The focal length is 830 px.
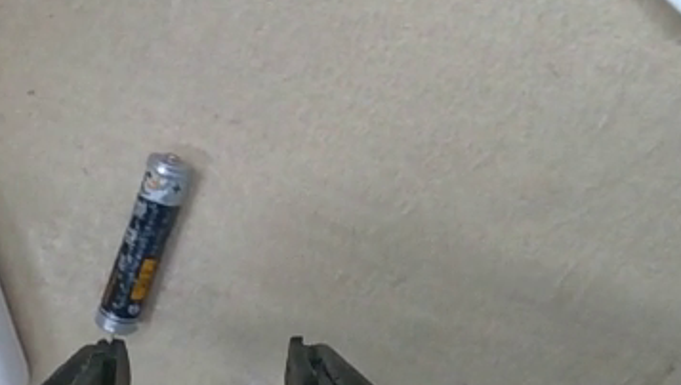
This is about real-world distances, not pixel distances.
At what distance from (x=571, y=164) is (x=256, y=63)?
6.9cm

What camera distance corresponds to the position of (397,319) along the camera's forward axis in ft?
0.611

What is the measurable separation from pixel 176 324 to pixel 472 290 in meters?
0.067

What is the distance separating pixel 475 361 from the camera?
0.611 feet

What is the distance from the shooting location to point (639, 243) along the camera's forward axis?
7.04 inches

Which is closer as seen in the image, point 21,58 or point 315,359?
point 315,359

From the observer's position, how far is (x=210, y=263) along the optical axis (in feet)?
0.618

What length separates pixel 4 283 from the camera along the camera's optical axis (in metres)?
0.194

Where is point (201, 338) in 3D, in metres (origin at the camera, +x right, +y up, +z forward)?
(-0.033, -0.034, 0.191)

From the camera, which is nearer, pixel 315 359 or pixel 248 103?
pixel 315 359

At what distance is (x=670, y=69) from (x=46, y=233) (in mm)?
139

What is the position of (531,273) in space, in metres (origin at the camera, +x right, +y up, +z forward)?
(0.039, -0.017, 0.182)

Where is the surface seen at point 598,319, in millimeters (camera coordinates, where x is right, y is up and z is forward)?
(53, -27, 182)

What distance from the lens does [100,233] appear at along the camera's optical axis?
0.190 m

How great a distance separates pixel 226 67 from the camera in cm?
18.1

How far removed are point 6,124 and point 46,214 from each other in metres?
0.023

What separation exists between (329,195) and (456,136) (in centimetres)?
3.0

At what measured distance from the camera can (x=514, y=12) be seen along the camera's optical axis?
17.4 centimetres

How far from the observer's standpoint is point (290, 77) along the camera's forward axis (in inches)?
7.07

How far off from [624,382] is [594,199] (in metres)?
0.040

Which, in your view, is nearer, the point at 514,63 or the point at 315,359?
the point at 315,359
